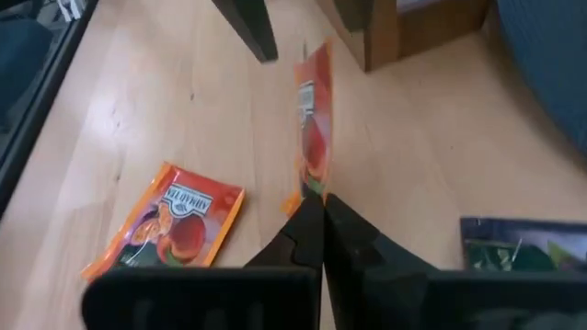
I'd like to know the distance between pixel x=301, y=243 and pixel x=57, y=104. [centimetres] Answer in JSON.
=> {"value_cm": 29.8}
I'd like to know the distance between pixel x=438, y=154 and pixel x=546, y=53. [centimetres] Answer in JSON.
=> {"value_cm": 8.3}
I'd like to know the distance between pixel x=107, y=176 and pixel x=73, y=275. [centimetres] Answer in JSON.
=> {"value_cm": 6.4}
